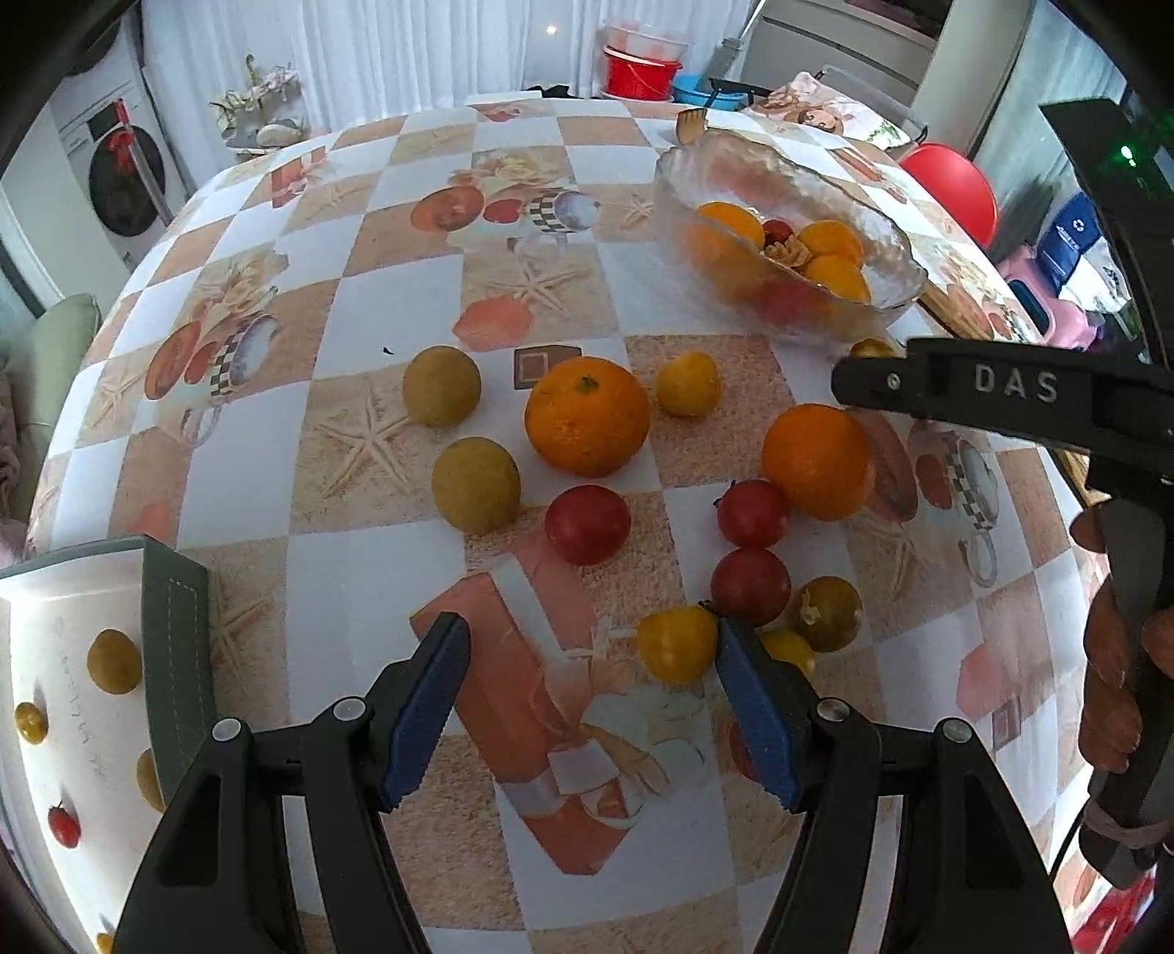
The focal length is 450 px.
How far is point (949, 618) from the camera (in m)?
0.131
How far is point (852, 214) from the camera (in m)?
0.171
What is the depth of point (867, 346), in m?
0.158
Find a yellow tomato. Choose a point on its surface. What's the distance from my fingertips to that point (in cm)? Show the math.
Where the fingertips would meet: at (590, 618), depth ~ 13.1 cm
Yellow tomato: at (676, 644), depth ~ 10.9 cm
Forward = object depth - fingertip depth = 10.9 - 13.1 = -2.2 cm
Right of the fingertips ~ 2.2 cm
Down from the fingertips ~ 0.2 cm
Distance = sqrt(forward**2 + right**2 + down**2) = sqrt((-2.2)**2 + 2.2**2 + 0.2**2) = 3.1 cm
